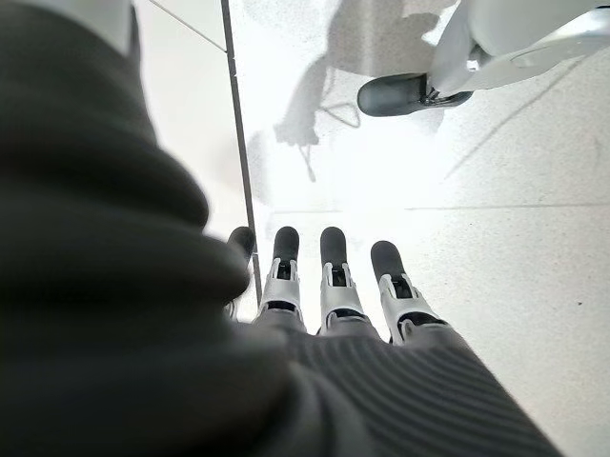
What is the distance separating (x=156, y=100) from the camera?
1.029 ft

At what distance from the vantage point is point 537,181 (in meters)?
0.490

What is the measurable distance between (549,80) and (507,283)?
35.8cm

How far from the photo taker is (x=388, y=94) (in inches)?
18.97

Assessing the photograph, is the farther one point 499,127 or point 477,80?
point 499,127

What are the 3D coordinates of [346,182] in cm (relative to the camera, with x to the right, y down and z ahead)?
(13.3, -9.8, 57.6)

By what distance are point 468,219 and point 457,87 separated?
29.0cm

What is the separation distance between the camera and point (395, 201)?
1.841 feet

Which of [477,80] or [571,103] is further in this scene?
[571,103]

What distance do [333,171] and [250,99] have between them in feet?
0.727

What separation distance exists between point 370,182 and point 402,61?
0.216 metres

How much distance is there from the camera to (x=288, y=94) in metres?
0.557

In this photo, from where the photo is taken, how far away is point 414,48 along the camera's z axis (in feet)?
1.612

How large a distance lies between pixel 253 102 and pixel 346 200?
27.4 centimetres

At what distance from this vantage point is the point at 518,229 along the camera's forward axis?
51.7 centimetres

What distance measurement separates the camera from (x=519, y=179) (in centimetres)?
49.7

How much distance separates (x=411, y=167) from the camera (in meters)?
0.540

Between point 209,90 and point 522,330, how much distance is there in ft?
2.371

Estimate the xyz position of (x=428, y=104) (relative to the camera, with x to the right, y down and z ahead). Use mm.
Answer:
(248, -213, 478)

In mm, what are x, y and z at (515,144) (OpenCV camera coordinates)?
(403, -149, 487)
